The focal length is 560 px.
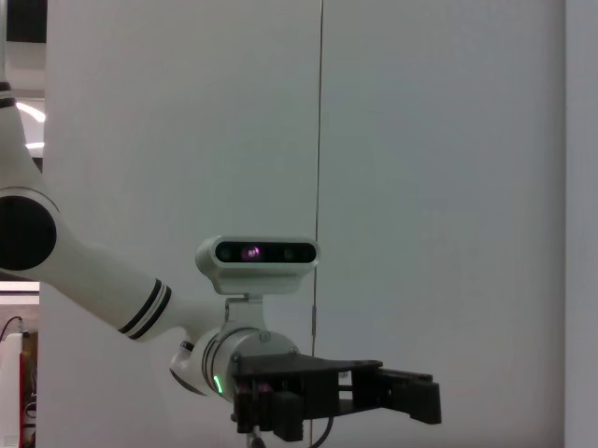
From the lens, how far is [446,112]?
2.536 feet

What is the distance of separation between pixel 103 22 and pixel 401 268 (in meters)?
0.493

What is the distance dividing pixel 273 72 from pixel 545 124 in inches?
15.13

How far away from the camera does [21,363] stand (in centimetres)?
174.5

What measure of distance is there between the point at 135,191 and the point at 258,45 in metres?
0.244

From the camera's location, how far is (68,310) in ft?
2.335

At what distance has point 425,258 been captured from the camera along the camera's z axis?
2.537ft

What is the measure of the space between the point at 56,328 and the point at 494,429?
0.599 m

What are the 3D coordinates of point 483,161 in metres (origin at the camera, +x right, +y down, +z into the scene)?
(0.245, -0.088, 0.783)

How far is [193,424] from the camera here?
739 mm

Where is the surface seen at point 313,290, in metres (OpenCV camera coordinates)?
(0.011, 0.087, 0.752)

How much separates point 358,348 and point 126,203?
356 millimetres

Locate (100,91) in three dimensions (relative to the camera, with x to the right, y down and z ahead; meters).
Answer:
(-0.253, -0.165, 0.704)

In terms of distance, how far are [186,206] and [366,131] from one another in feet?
0.845

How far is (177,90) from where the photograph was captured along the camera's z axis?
2.354ft

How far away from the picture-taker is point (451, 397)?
784 millimetres

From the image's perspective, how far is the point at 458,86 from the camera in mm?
775

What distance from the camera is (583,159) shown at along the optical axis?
763mm
